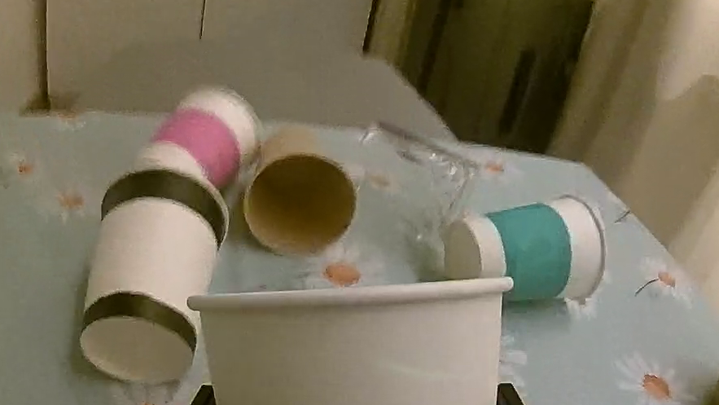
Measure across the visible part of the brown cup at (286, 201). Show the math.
Physical span ≈ 6.9 cm
Opposite edges: (251, 232), (334, 161)
Span in pixels = √((334 − 251)² + (232 − 161)²) = 109 px
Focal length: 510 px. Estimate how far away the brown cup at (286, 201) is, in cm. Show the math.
Depth = focal length × physical span / span in pixels = 510 × 6.9 / 109 = 32.3 cm
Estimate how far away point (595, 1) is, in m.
0.956
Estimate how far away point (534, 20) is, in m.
0.994
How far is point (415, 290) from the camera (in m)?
0.081
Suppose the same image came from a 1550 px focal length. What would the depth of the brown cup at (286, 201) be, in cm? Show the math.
Depth = focal length × physical span / span in pixels = 1550 × 6.9 / 109 = 98.1 cm
